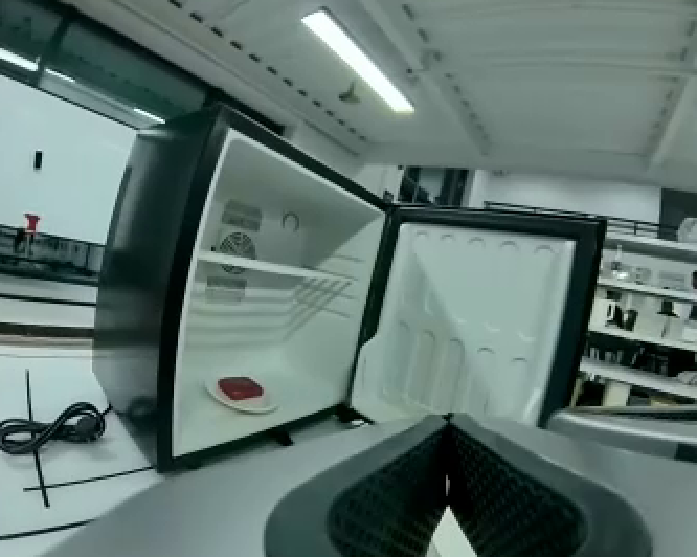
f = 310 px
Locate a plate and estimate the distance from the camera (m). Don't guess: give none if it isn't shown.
column 260, row 403, 0.58 m

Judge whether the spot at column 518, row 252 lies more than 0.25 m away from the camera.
Yes

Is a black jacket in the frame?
No

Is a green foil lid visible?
No

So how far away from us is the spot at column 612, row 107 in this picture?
About 1.78 m.

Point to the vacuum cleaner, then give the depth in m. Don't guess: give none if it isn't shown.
none

